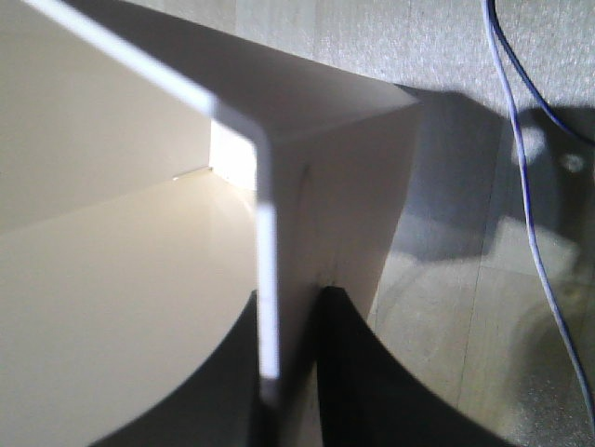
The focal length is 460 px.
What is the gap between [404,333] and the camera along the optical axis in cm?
66.8

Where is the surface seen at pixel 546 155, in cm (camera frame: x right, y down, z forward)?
(29.1, -6.2, 55.1)

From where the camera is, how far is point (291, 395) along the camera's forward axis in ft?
0.343

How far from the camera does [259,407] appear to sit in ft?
0.261

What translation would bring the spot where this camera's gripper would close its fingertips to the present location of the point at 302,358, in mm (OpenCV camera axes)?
(1, 6, -10)

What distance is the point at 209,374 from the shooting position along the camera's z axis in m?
0.078

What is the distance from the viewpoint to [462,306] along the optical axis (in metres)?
0.622

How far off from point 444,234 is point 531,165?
0.429 ft

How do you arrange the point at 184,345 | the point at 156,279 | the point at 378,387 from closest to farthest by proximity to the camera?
the point at 378,387
the point at 184,345
the point at 156,279

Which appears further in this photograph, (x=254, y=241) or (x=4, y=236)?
(x=254, y=241)

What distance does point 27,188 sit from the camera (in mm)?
374

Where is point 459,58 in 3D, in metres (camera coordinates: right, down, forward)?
(0.194, -0.182, 0.564)

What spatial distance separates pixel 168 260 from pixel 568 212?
0.459 m

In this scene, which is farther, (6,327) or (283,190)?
(6,327)

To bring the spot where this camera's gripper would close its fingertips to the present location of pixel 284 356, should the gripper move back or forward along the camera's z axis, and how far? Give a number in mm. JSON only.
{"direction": "back", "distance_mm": 26}

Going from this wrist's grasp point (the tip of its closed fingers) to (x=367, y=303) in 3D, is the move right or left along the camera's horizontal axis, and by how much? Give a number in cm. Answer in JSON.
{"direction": "right", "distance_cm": 4.0}

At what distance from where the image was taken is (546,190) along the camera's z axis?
0.555 metres

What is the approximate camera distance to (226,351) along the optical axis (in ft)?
0.282

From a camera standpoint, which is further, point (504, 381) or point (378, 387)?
point (504, 381)

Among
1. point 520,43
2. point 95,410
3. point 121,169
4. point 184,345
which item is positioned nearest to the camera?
point 95,410

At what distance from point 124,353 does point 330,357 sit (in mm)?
214

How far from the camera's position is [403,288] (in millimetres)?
649

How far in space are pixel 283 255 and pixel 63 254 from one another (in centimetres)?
32.4

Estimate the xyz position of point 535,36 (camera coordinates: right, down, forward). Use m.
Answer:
(0.270, -0.197, 0.535)

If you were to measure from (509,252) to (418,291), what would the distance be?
12.8 centimetres

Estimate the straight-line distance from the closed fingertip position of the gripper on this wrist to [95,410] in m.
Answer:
0.167

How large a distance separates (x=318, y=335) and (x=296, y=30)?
59.3 cm
